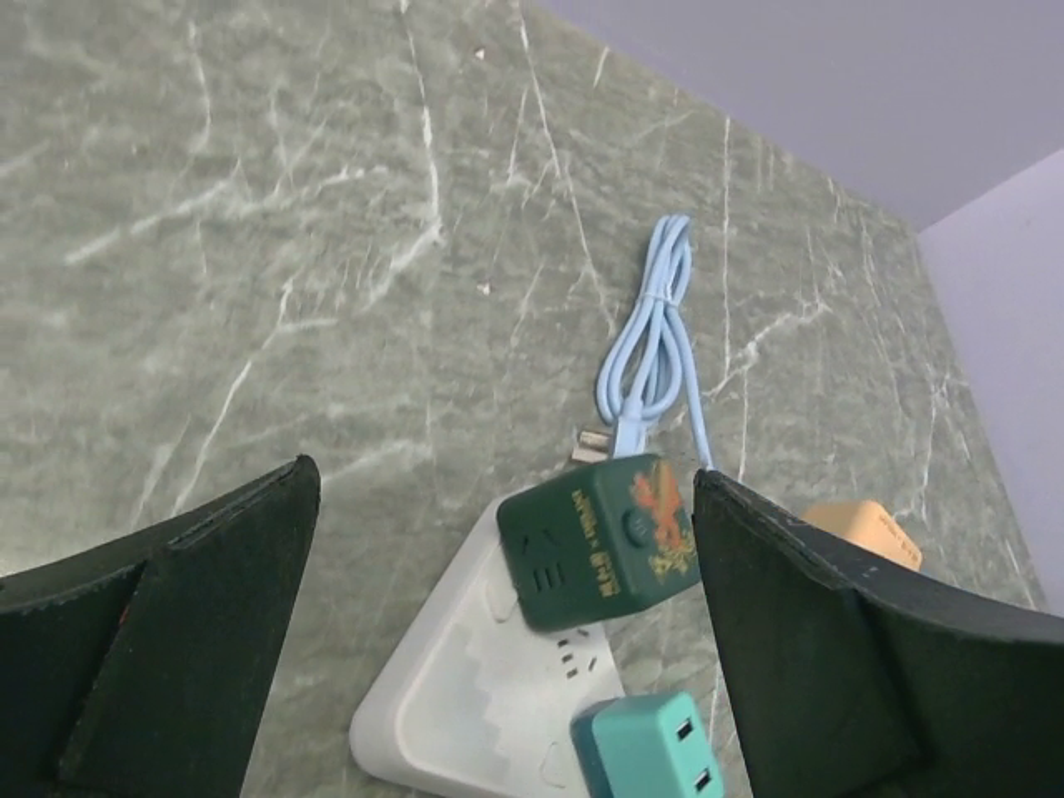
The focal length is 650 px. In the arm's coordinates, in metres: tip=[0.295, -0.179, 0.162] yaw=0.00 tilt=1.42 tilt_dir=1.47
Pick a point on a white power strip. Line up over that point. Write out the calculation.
White power strip: at (467, 714)
Going straight down, the gripper lands at: (308, 597)
Offset right in the picture ≈ 0.053 m
Offset up in the picture ≈ -0.042 m
Picture right, in the arm's axes = (cos(yaw), sin(yaw)) = (cos(0.00), sin(0.00)) = (1.000, 0.000)
Picture up, in the arm's axes = (-sin(yaw), cos(yaw)) = (0.000, 1.000)
Move = offset right × picture right + offset up × picture up = 0.053 × (1.000, 0.000) + (-0.042) × (0.000, 1.000) = (0.053, -0.042) m
New position = tip + move = (0.295, -0.179) + (0.053, -0.042) = (0.348, -0.221) m
Length of the move = √(0.053² + (-0.042)²) = 0.068 m
Lined up to begin with (within 0.02 m)? 0.068 ≥ 0.02, so no
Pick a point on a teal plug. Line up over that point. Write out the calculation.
Teal plug: at (640, 743)
Going straight down, the gripper lands at: (308, 597)
Offset right in the picture ≈ 0.108 m
Offset up in the picture ≈ -0.050 m
Picture right, in the arm's axes = (cos(yaw), sin(yaw)) = (cos(0.00), sin(0.00)) = (1.000, 0.000)
Picture up, in the arm's axes = (-sin(yaw), cos(yaw)) = (0.000, 1.000)
Move = offset right × picture right + offset up × picture up = 0.108 × (1.000, 0.000) + (-0.050) × (0.000, 1.000) = (0.108, -0.050) m
New position = tip + move = (0.295, -0.179) + (0.108, -0.050) = (0.403, -0.229) m
Length of the move = √(0.108² + (-0.050)²) = 0.119 m
Lined up to begin with (within 0.02 m)? 0.119 ≥ 0.02, so no
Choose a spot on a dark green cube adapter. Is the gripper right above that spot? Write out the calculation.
Dark green cube adapter: at (596, 539)
Going straight down, the gripper lands at: (308, 597)
Offset right in the picture ≈ 0.075 m
Offset up in the picture ≈ 0.015 m
Picture right, in the arm's axes = (cos(yaw), sin(yaw)) = (cos(0.00), sin(0.00)) = (1.000, 0.000)
Picture up, in the arm's axes = (-sin(yaw), cos(yaw)) = (0.000, 1.000)
Move = offset right × picture right + offset up × picture up = 0.075 × (1.000, 0.000) + 0.015 × (0.000, 1.000) = (0.075, 0.015) m
New position = tip + move = (0.295, -0.179) + (0.075, 0.015) = (0.370, -0.164) m
Length of the move = √(0.075² + 0.015²) = 0.076 m
Lined up (within 0.02 m)? 0.076 ≥ 0.02, so no
